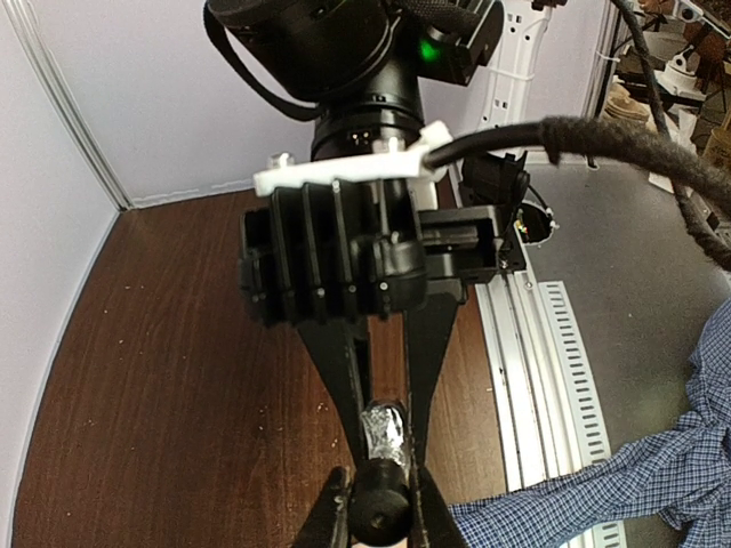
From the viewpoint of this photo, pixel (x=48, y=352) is 51.9 cm away.
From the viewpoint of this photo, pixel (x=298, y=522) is 35.4 cm away.
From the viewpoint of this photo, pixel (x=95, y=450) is 40.8 cm away.
